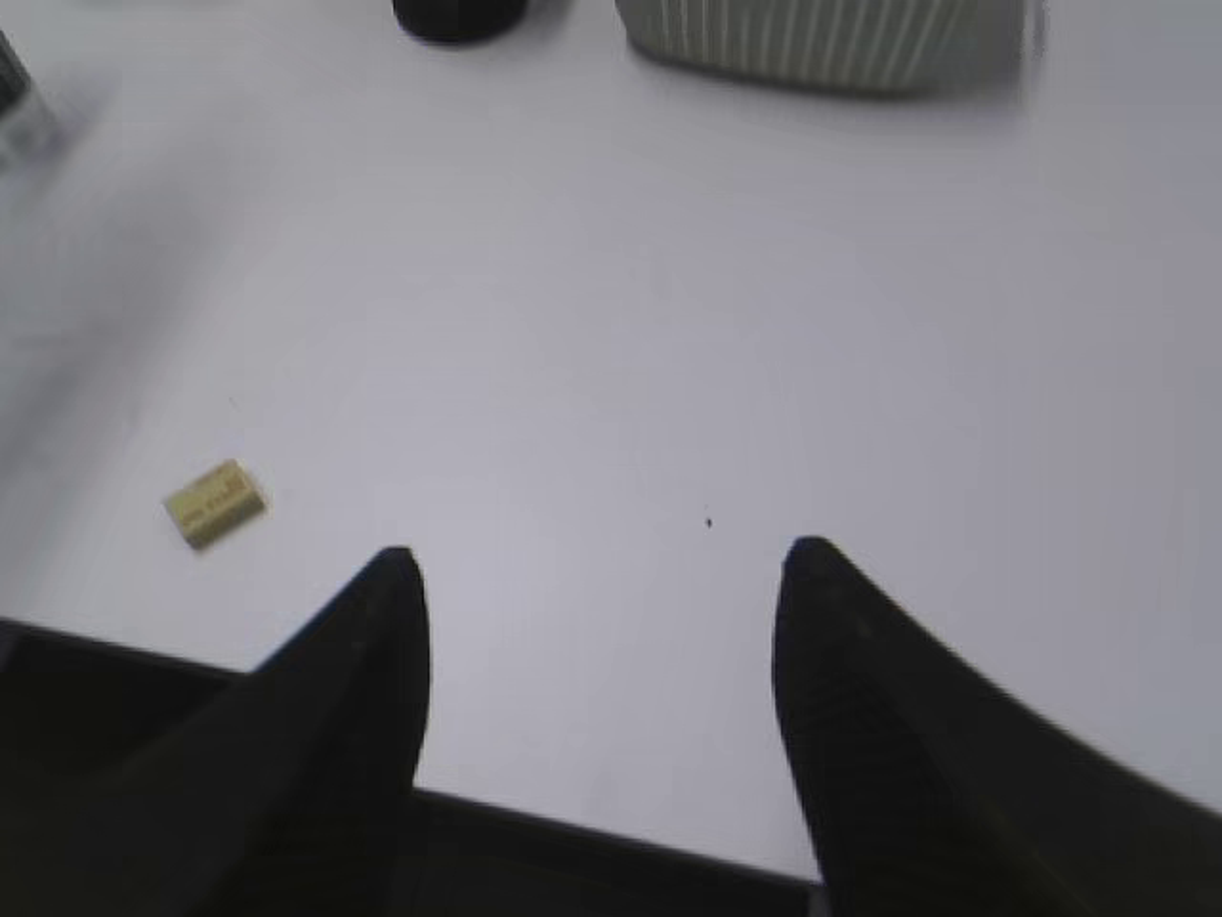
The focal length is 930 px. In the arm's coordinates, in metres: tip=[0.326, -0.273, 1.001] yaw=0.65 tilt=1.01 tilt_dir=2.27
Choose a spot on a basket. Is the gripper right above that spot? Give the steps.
Basket: at (820, 39)
Going straight down, the gripper lands at: (657, 872)
Gap right in the picture ≈ 0.093 m
Gap up in the picture ≈ 0.344 m
Picture right, in the arm's axes = (cos(yaw), sin(yaw)) = (cos(0.65), sin(0.65)) = (0.796, 0.605)
Picture up, in the arm's axes = (-sin(yaw), cos(yaw)) = (-0.605, 0.796)
Move = gap right × picture right + gap up × picture up = 0.093 × (0.796, 0.605) + 0.344 × (-0.605, 0.796) = (-0.134, 0.330) m
Goal = tip + move = (0.326, -0.273) + (-0.134, 0.330) = (0.192, 0.057) m
Distance to move = √((-0.134)² + 0.330²) = 0.356 m
Lined up (within 0.02 m)? 0.356 ≥ 0.02, so no
